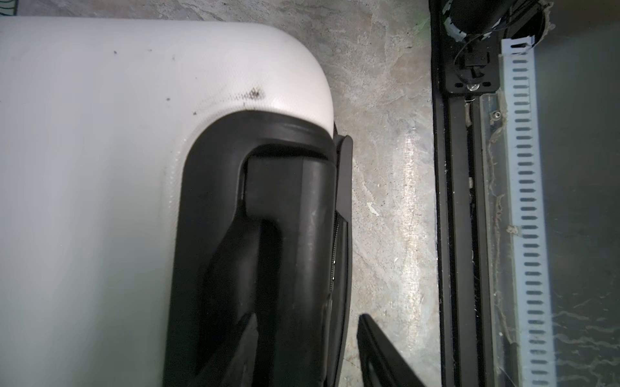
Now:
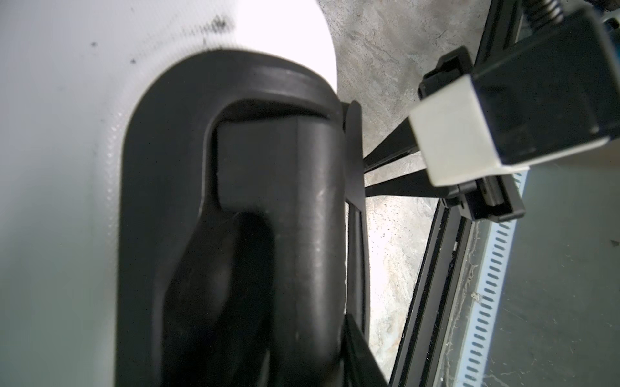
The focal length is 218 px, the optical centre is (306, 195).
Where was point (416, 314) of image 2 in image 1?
[448, 273]
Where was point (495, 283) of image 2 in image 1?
[533, 206]
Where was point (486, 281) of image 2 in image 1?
[521, 207]
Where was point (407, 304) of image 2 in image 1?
[434, 265]
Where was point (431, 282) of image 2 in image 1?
[454, 232]
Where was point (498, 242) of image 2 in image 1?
[522, 158]
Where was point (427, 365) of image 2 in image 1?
[479, 323]
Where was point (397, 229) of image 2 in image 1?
[397, 190]
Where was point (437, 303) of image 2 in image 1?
[469, 253]
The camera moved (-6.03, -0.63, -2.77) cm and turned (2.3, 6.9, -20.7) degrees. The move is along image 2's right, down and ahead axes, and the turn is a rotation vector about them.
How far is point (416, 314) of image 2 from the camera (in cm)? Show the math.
Match in image 1: (448, 273)
Lens distortion: small, but non-square pixels can throw off triangulation
Estimated depth ≈ 32.8 cm
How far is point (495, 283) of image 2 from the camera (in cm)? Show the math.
Match in image 1: (533, 206)
Lens distortion: small
Without the rotation = (533, 206) rotated by (-2.3, -6.9, 20.7) degrees = (469, 281)
Shift in x = 469 - 495 = -26 px
Pixels from centre = 469 - 306 = 163 px
Depth = (focal length · move right - pixels from centre · move ahead) / shift = (218 · (-6.03) - 163 · (-2.77)) / (-26) = (-1314.54 - (-451.51)) / (-26) = -863.03 / (-26) = 33.2 cm
